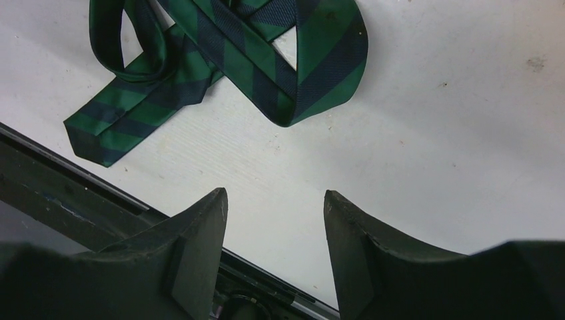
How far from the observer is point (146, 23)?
0.245 m

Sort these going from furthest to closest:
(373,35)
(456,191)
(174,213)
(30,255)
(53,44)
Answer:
(174,213)
(53,44)
(456,191)
(373,35)
(30,255)

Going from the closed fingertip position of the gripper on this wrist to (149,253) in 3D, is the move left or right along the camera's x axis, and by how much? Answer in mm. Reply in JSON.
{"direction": "left", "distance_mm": 27}

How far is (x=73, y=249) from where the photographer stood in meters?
0.473

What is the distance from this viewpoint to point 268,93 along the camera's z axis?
23.2 cm

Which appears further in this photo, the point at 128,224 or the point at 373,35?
the point at 128,224

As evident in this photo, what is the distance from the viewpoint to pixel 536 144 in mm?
208

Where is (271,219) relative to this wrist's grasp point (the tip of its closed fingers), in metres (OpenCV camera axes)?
(-0.007, 0.048, 0.169)

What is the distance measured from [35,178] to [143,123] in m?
0.245

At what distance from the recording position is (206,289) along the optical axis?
10.8 centimetres

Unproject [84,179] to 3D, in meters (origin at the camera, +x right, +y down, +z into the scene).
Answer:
(-0.262, 0.026, 0.382)

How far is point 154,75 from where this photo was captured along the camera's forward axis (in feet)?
0.840

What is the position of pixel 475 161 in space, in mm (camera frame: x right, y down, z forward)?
(154, 2, 226)

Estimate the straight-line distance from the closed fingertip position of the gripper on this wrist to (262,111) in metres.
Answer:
0.108

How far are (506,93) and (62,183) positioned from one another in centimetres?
50.8

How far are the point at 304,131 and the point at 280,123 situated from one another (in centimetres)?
2.9

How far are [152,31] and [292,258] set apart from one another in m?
0.273

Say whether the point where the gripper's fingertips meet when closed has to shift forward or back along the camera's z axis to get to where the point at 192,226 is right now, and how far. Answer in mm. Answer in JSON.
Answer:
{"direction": "back", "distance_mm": 58}

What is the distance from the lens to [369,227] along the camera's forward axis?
0.303 feet

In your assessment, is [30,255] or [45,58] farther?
[45,58]

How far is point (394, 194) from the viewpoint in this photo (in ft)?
0.854

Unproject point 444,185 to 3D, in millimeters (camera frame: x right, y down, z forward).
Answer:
(139, 22, 243)

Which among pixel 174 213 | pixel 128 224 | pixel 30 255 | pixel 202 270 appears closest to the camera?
pixel 30 255

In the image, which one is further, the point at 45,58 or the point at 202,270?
the point at 45,58

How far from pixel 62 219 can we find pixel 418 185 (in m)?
0.497

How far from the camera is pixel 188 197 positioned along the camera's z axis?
33.9cm

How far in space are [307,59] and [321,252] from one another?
0.217 m
